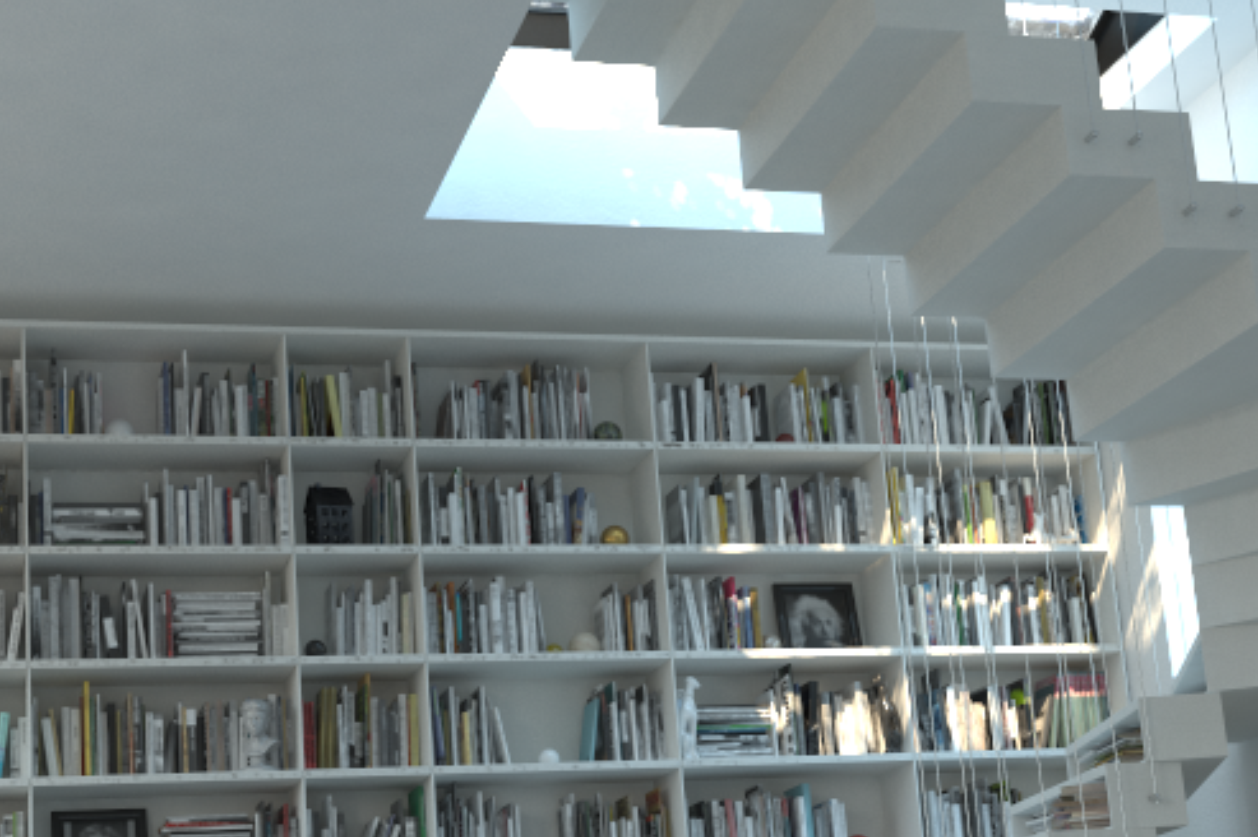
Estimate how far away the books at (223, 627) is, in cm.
740.9
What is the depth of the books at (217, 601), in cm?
742.4
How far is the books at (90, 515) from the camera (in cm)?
739.3
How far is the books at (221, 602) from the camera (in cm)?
743.2
